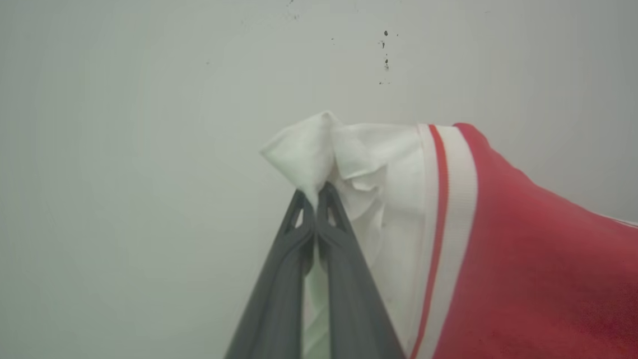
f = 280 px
How far back from the lens is the point at <159, 111>? In centimeters, please.
=> 35.6
I'd like the distance from the camera to the point at <75, 355>. In centimeters, please.
=> 31.6
So how far away from us is the point at <220, 280> in this picture? In centimeters, please.
=> 29.8
How far away from the viewer does the point at <316, 43> sit? In centimeters, please.
=> 37.1
Where along the depth axis is the point at <214, 92>, counting from the camera? In centimeters, please.
=> 36.1
Looking at this photo, what's the depth of the point at <213, 91>? In centimeters, please.
=> 36.1
Quick one: depth of the point at <170, 354>? In centimeters, please.
=> 31.4
